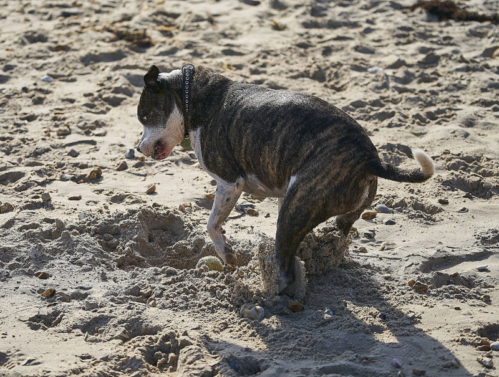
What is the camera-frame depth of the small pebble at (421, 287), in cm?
483.0
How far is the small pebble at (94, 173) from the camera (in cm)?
668.0
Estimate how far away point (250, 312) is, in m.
4.578
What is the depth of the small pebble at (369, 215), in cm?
595.3
